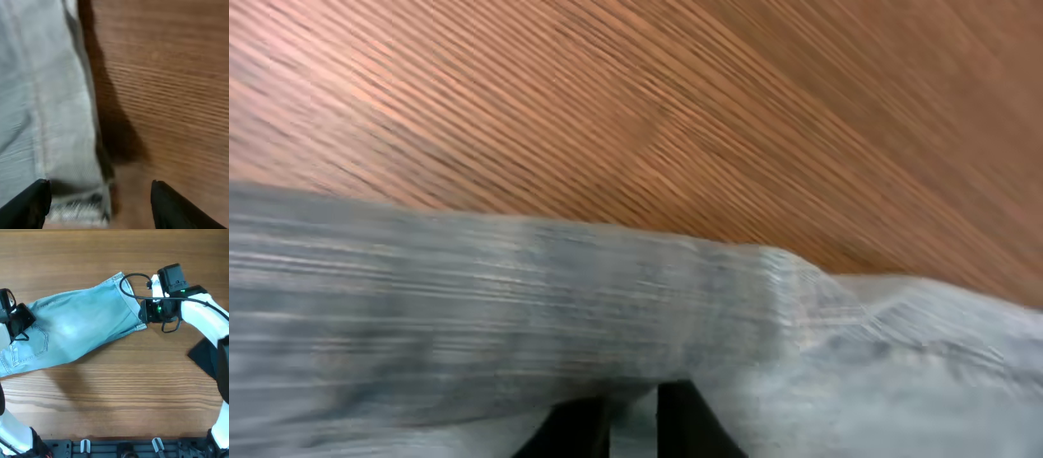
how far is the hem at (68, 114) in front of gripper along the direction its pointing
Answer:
4.0cm
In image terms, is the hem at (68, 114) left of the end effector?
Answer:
Yes
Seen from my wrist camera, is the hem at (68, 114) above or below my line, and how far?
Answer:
Up: 1.9cm
